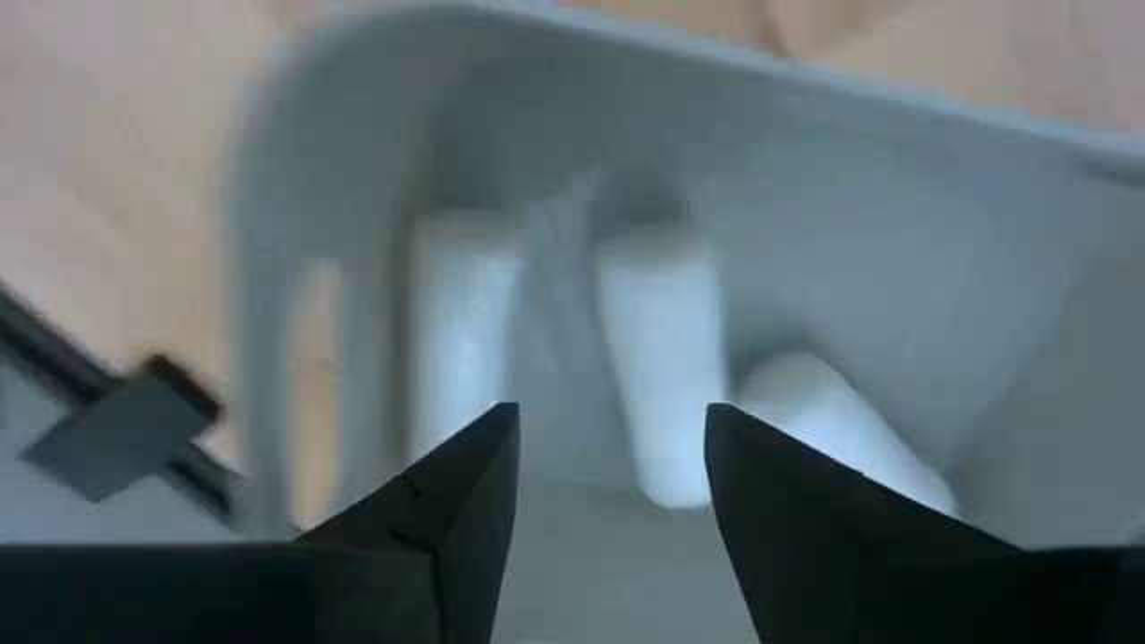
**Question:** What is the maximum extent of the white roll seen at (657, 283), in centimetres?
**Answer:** 8.3 centimetres

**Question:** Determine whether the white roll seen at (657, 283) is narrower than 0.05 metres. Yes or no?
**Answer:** yes

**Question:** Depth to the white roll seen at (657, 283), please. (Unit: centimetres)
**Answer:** 14.7 centimetres

